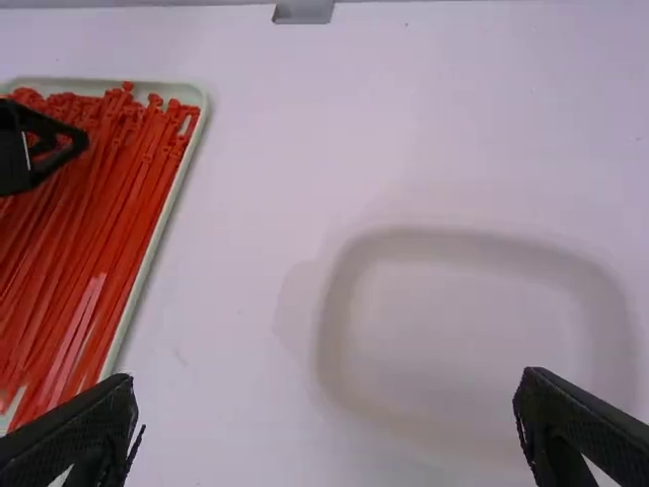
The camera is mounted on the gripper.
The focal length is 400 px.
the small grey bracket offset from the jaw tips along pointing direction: 0.419 m.
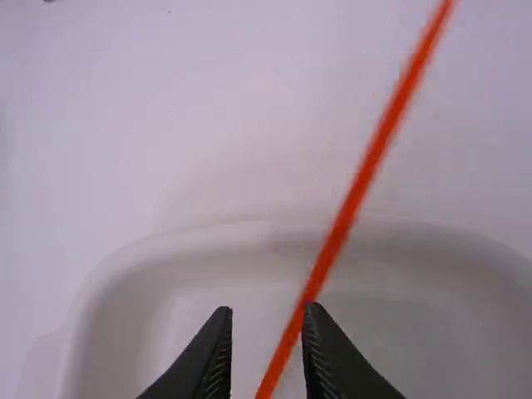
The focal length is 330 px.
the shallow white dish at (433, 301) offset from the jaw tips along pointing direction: 0.033 m.
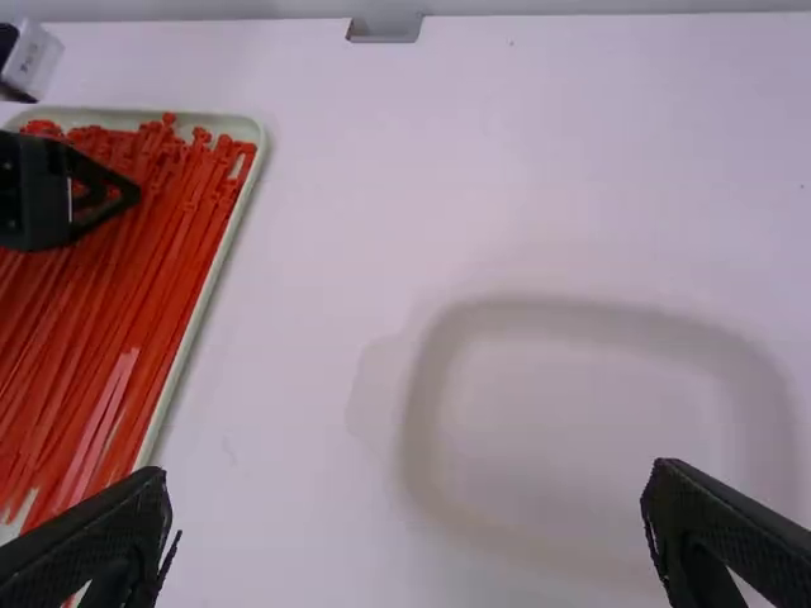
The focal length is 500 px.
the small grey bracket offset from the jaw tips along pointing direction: 0.422 m.
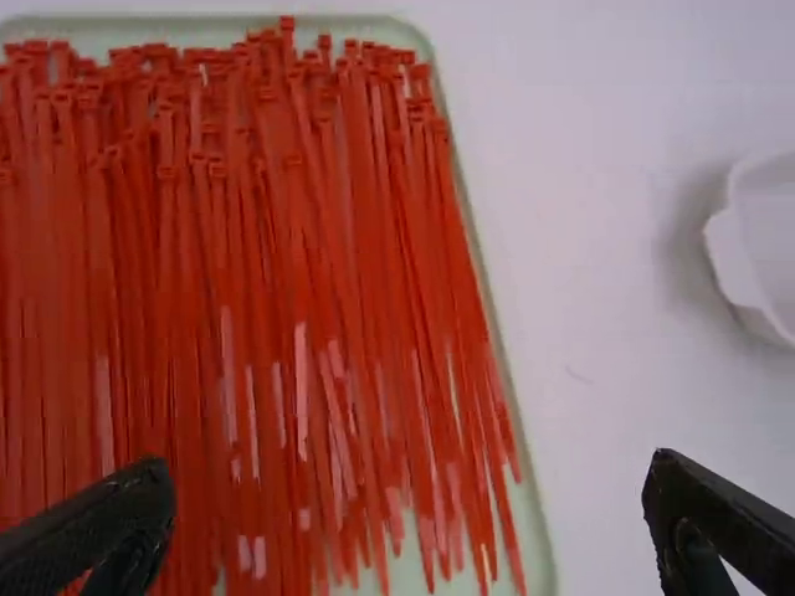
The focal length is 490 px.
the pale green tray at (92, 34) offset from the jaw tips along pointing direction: 0.248 m.
